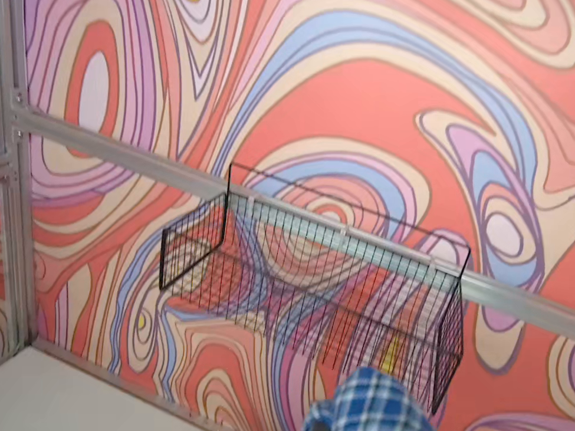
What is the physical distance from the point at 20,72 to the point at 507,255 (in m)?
0.852

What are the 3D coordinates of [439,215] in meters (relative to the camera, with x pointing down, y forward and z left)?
(0.000, 0.558, -0.226)

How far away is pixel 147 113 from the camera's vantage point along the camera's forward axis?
0.697m

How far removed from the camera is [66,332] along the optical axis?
0.927 meters

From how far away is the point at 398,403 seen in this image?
8.1 cm

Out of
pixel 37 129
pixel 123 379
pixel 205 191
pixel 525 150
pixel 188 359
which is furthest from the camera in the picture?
pixel 123 379

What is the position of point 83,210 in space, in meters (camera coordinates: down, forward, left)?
(-0.010, 0.811, 0.376)

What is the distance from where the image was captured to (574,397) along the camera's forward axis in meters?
0.549

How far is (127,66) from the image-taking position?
68.3 centimetres

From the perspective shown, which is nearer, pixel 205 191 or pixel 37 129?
pixel 205 191

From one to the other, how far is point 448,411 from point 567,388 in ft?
0.612

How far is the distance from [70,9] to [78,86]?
114mm

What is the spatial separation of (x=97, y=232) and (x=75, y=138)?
0.173 metres

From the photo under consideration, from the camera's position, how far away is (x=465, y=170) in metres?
0.526

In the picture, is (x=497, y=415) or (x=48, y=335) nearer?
(x=497, y=415)

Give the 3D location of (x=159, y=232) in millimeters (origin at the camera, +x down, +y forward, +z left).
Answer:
(28, 764, 225)

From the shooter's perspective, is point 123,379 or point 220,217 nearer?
point 220,217

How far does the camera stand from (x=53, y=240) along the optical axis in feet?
2.827

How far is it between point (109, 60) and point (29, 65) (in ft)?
0.542

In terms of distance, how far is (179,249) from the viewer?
732 mm

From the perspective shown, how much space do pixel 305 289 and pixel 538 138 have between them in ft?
1.371

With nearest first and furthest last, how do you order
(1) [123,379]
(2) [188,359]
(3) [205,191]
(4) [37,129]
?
1. (3) [205,191]
2. (4) [37,129]
3. (2) [188,359]
4. (1) [123,379]

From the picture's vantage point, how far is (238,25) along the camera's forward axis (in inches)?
23.48
